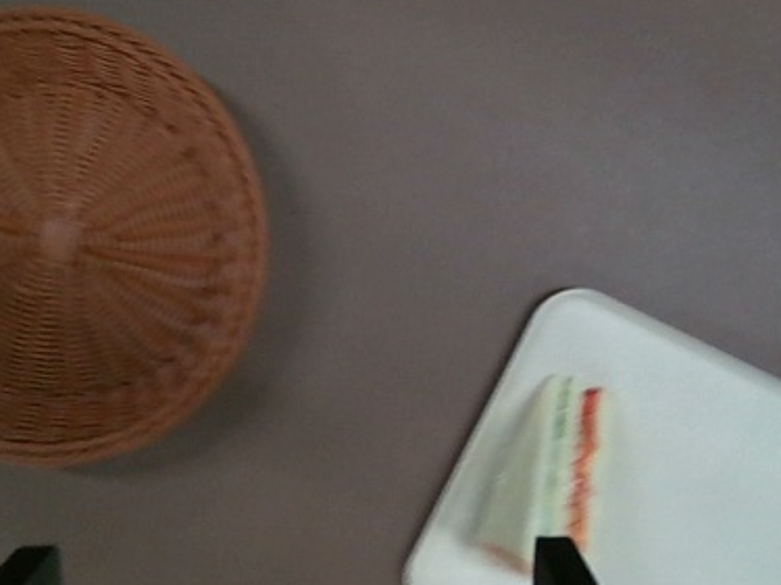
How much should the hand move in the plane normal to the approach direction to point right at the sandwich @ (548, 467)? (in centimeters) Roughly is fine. 12 right, 15 down
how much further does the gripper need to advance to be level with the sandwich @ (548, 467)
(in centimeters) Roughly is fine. 40
